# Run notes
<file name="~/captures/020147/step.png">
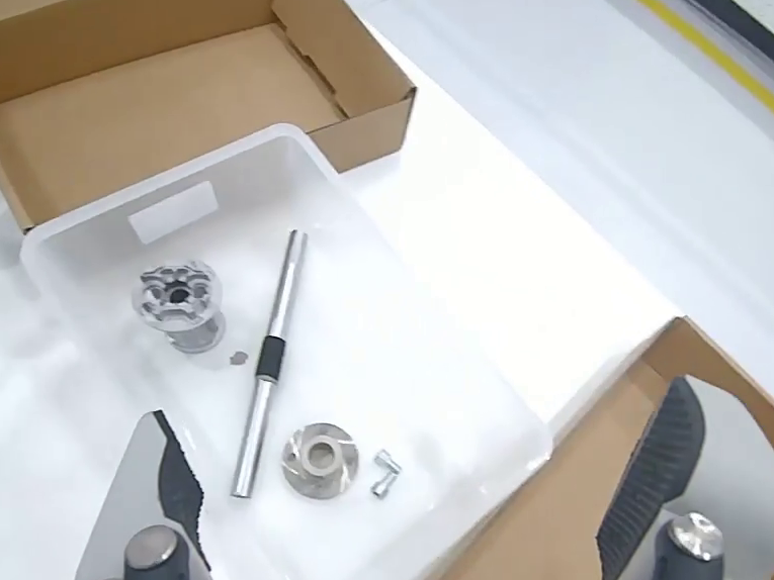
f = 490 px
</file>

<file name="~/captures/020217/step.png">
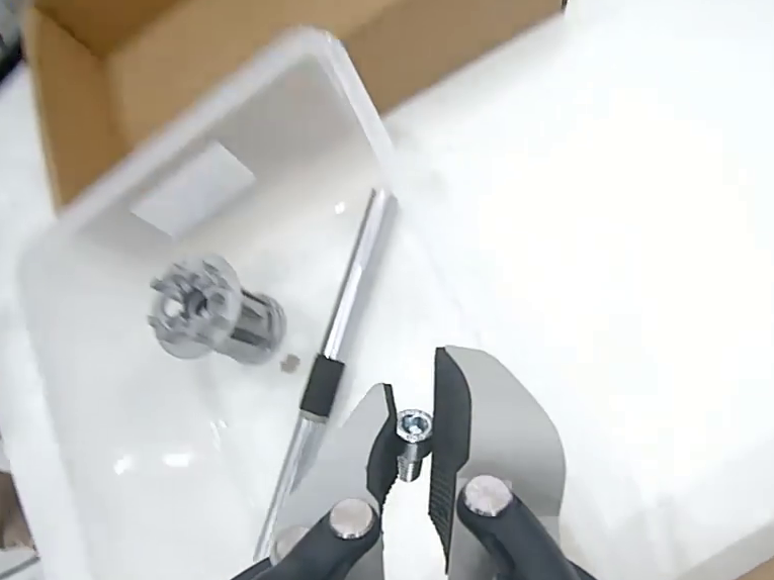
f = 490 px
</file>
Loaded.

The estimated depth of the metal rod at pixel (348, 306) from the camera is 11.0 in.
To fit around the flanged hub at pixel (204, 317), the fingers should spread 2.0 in.
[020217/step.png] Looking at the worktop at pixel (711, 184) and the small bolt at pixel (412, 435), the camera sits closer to the small bolt.
